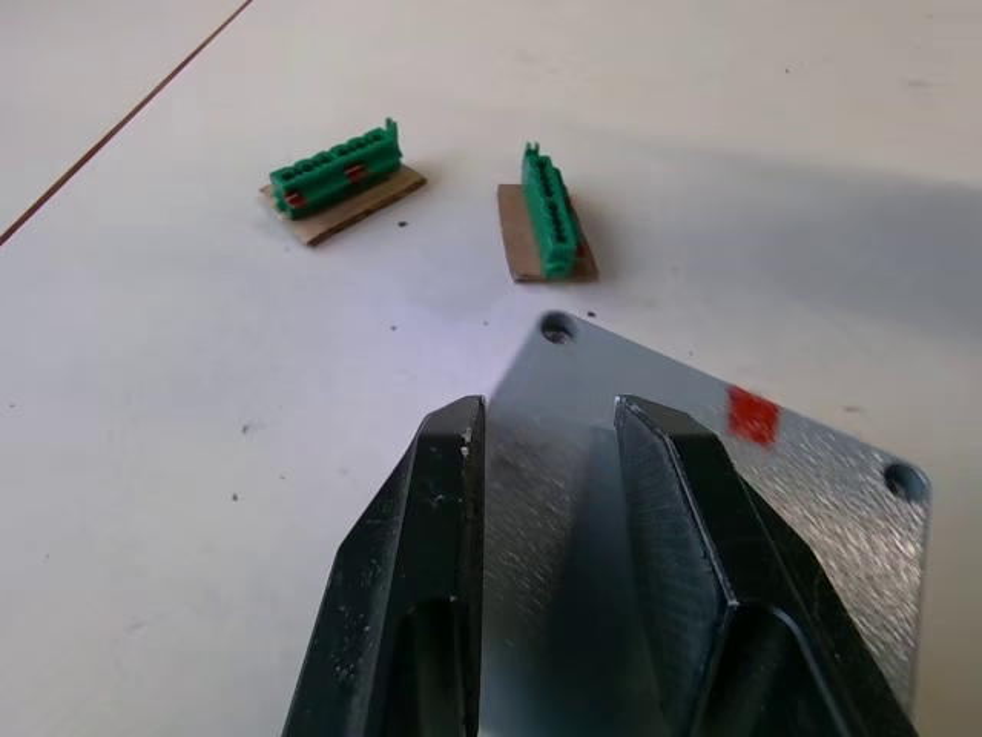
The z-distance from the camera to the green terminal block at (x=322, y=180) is 18 centimeters.
